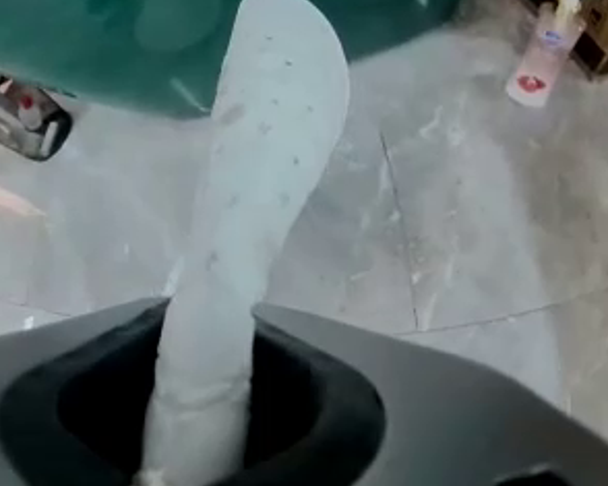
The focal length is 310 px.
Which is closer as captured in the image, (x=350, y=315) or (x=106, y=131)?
(x=350, y=315)

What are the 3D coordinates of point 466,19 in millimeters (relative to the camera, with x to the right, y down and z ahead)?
(383, -437, 558)

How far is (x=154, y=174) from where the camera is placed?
59.1cm

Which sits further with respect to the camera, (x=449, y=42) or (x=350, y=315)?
(x=449, y=42)

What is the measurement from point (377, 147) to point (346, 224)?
0.129m

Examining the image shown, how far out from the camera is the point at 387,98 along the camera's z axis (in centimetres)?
50.1

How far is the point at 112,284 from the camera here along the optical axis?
54.7 centimetres

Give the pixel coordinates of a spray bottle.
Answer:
(553, 50)

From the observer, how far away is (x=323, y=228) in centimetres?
46.1

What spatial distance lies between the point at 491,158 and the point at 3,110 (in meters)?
1.147

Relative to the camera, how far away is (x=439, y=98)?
1.629 ft

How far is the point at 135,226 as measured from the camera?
1.878 feet

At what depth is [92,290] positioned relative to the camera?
0.551 meters

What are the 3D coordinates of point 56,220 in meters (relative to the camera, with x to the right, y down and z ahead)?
(-0.586, -0.018, 0.614)

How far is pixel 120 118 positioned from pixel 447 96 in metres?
0.735

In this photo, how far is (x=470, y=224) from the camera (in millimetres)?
435

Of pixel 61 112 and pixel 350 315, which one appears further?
pixel 61 112

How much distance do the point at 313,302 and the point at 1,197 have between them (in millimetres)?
972
